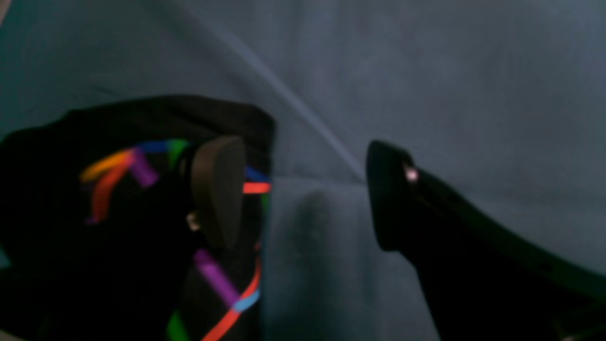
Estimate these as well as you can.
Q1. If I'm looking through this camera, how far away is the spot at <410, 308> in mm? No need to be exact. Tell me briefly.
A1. Approximately 137 mm.

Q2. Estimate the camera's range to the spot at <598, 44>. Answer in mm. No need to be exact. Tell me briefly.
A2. It's about 128 mm away.

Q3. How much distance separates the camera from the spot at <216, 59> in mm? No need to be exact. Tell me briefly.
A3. It's about 204 mm away.

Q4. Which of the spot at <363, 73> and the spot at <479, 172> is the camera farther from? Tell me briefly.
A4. Looks like the spot at <363, 73>.

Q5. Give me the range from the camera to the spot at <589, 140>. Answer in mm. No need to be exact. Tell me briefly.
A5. That's 124 mm.

